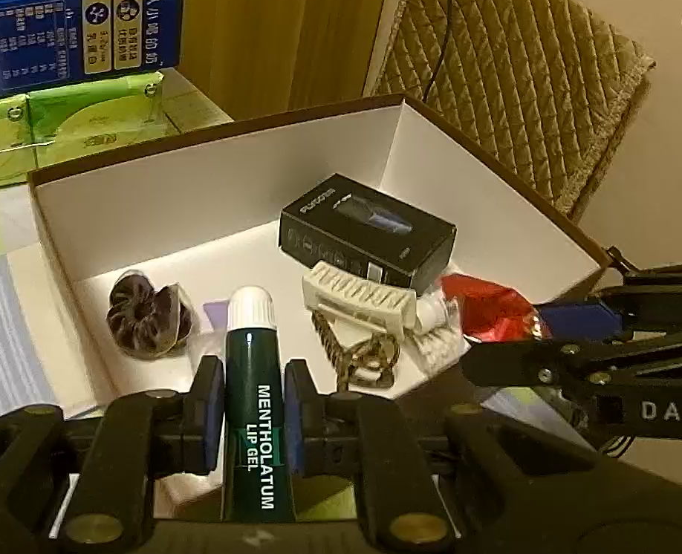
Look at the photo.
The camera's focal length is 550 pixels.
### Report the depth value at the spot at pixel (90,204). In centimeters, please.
36.2 cm

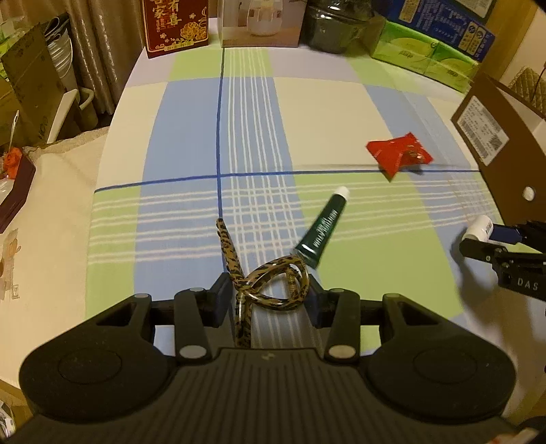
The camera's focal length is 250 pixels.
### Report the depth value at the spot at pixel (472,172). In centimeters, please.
28.8 cm

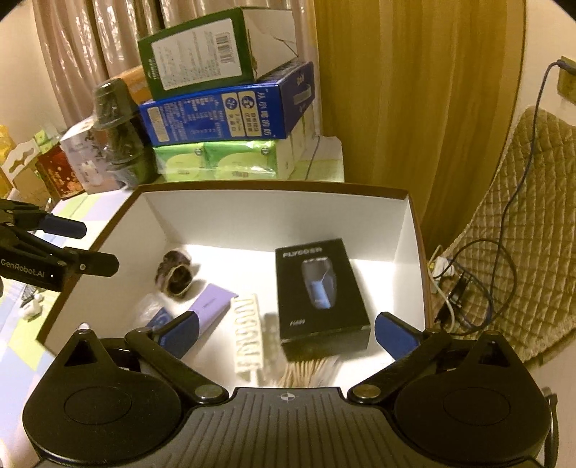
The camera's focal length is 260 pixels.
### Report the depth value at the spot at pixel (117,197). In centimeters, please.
53.5 cm

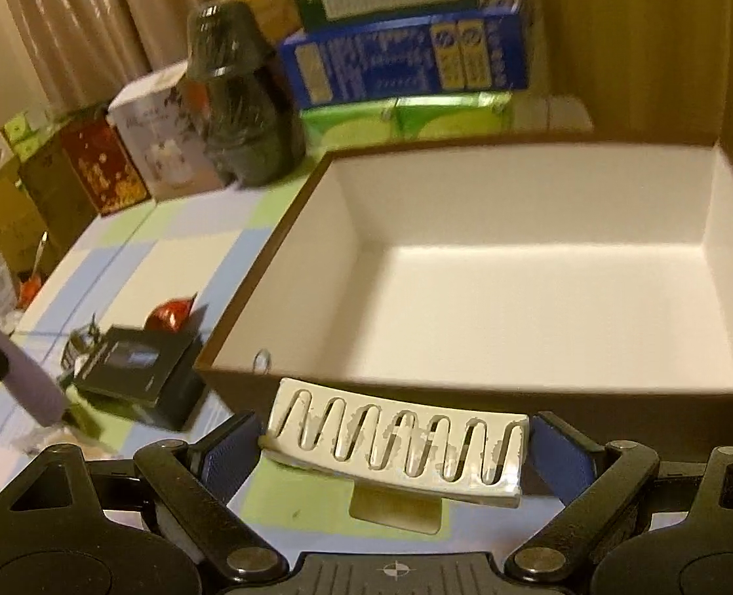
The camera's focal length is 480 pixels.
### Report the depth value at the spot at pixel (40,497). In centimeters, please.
6.9 cm

